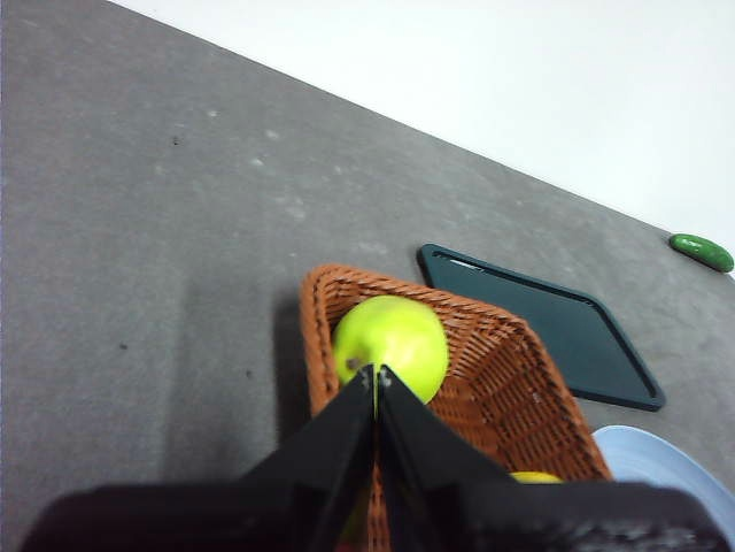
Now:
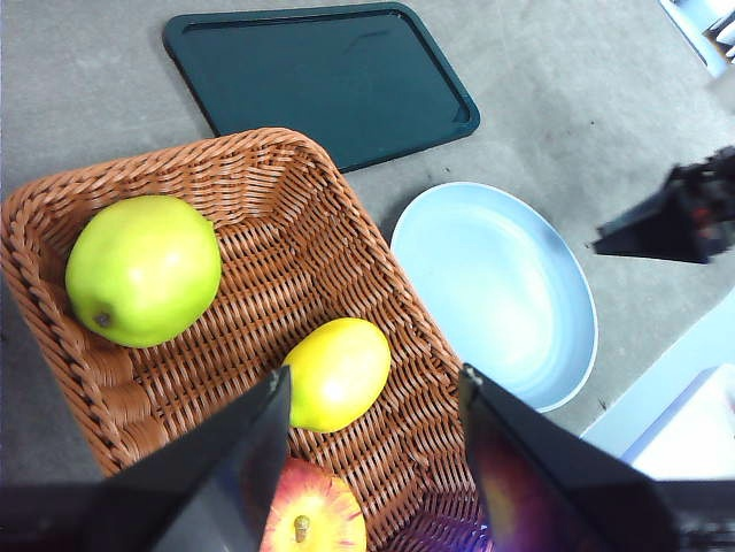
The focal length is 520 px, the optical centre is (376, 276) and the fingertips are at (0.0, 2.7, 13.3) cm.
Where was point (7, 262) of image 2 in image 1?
[308, 296]
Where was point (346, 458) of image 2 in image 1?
out of view
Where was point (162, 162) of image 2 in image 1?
[418, 292]
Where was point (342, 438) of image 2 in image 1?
out of view
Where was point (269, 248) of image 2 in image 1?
[465, 407]
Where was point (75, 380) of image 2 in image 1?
[326, 387]
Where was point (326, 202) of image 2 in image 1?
[532, 379]
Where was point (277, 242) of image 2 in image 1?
[472, 405]
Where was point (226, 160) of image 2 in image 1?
[460, 314]
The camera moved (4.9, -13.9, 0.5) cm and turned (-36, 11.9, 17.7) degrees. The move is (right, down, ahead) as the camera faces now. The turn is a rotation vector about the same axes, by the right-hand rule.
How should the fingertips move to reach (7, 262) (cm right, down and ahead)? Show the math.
Same point in image 1: (308, 296)
Lens distortion: small
With the camera's turn undone = (308, 296) rotated by (36, -11.9, -17.7) degrees = (119, -28)
Disparity in y = -28 − 262 = -290 px
Pixels from centre = -28 − 276 = -304 px
Depth = (focal length × move down − pixels from centre × move ahead) / disparity = (520 × (-13.9) − (-304) × 0.5) / (-290) = (-7228 − (-152)) / (-290) = -7076 / (-290) = 24.4 cm
Right of the camera = (x − centre x) × depth / focal length = (7 − 376) × 24.4 / 520 = -17.3 cm
Down from the camera = (y − centre y) × depth / focal length = (262 − 276) × 24.4 / 520 = -0.7 cm
Offset = (right, down, depth) − fingertips = (-17.3, -0.7, 24.4) − (0.0, 2.7, 13.3) = (-17.3, -3.4, 11.1) cm
Between the fingers? no
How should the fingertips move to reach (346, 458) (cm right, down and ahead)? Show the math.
Same point in image 1: out of view, so can't triangulate
Depth ≈ 32.9 cm
Right of the camera = (x − centre x) × depth / focal length = (346 − 376) × 32.9 / 520 = -1.9 cm
Down from the camera = (y − centre y) × depth / focal length = (458 − 276) × 32.9 / 520 = 11.5 cm
Offset = (right, down, depth) − fingertips = (-1.9, 11.5, 32.9) − (0.0, 2.7, 13.3) = (-1.9, 8.8, 19.6) cm
Between the fingers? no
